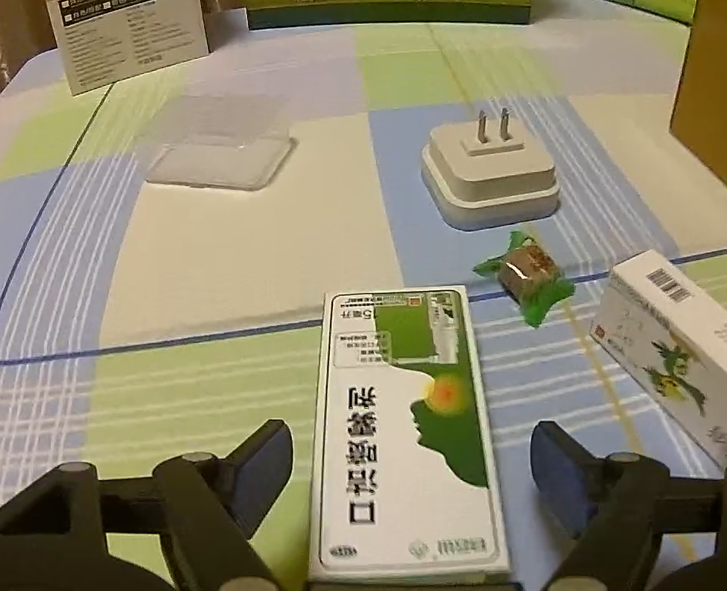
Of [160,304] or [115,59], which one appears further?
[115,59]

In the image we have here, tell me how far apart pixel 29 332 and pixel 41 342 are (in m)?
0.013

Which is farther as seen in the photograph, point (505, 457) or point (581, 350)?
point (581, 350)

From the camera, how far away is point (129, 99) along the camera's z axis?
0.404 metres

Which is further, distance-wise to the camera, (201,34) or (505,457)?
(201,34)

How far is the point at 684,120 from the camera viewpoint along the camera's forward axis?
0.312 m

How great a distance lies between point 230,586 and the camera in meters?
0.063

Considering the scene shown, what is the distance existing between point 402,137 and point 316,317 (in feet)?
0.483

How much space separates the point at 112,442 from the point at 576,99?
0.355 meters

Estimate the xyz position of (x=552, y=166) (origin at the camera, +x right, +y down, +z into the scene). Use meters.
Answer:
(0.092, -0.064, 0.262)

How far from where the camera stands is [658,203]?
28.1cm

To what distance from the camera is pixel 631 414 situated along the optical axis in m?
0.196

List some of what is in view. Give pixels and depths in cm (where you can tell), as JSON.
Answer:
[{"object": "green-and-white box", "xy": [407, 419]}, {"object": "white plug adapter", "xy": [490, 178], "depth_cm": 25.6}, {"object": "green-wrapped candy", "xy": [523, 268], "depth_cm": 23.6}, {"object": "clear plastic case", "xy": [222, 155]}]

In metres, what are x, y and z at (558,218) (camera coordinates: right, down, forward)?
(0.099, -0.039, 0.275)

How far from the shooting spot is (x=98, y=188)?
12.63 inches

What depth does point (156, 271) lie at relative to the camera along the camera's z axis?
267 mm

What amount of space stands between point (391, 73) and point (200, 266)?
0.729 ft

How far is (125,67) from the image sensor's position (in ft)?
1.389
